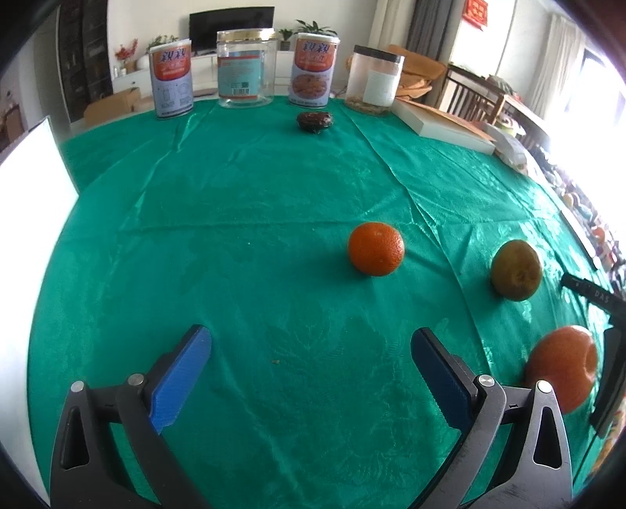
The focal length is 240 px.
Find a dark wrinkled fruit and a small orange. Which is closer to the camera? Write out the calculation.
Dark wrinkled fruit: at (309, 121), depth ~ 24.2 cm
Small orange: at (375, 244), depth ~ 13.2 cm
Compare the depths: 13.2 < 24.2
Closer to the camera: small orange
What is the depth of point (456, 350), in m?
0.122
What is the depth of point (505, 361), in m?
0.117
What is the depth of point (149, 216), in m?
0.154
